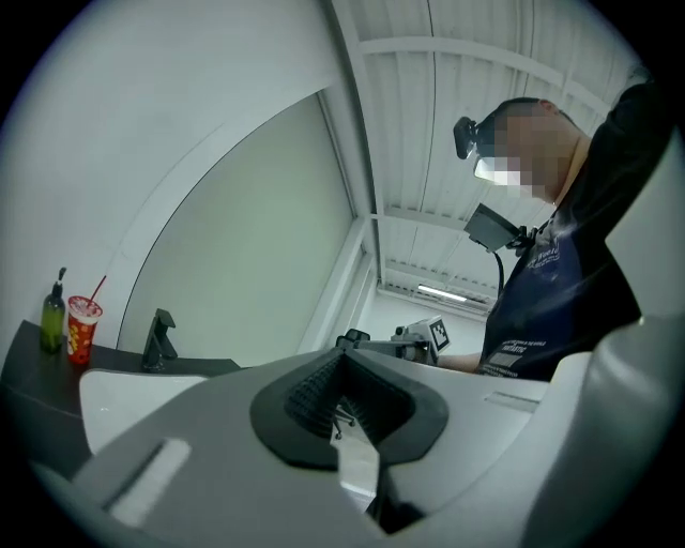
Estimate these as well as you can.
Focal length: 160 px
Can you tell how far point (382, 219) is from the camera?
2.16m

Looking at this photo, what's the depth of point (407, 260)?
3.25m

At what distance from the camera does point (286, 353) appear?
1.39m

